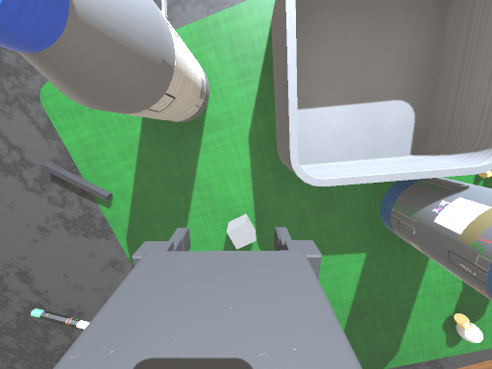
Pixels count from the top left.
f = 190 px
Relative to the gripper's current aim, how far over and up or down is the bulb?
Right: 260 millimeters, then down: 127 millimeters.
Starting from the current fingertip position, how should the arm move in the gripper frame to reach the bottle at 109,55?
Left: 35 millimeters, then up: 111 millimeters, then back: 68 millimeters.
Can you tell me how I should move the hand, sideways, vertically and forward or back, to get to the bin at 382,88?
Right: 128 millimeters, then up: 121 millimeters, then forward: 33 millimeters.
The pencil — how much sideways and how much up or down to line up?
Left: 217 millimeters, then down: 136 millimeters.
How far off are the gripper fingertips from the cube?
19 millimeters.
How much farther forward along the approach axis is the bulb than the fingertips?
13 millimeters.
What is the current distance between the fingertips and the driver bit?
159 millimeters.
